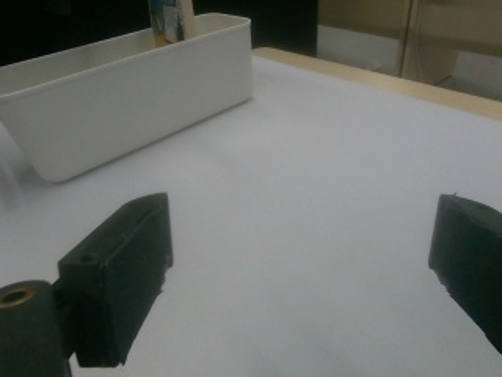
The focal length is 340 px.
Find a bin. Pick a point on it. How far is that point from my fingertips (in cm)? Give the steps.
Where the fingertips would meet: pixel (296, 208), depth: about 11.2 cm
Bin: pixel (116, 87), depth: about 32.5 cm
Ahead = object depth - fingertip depth = 32.5 - 11.2 = 21.3 cm
Right of the fingertips: about -15.4 cm
Down from the fingertips: about -10.3 cm
Straight-line distance = sqrt(ahead^2 + right^2 + down^2) = sqrt(21.3^2 + (-15.4)^2 + (-10.3)^2) = 28.2 cm
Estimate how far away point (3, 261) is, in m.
0.258
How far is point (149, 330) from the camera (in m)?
0.204
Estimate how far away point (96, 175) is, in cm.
33.9
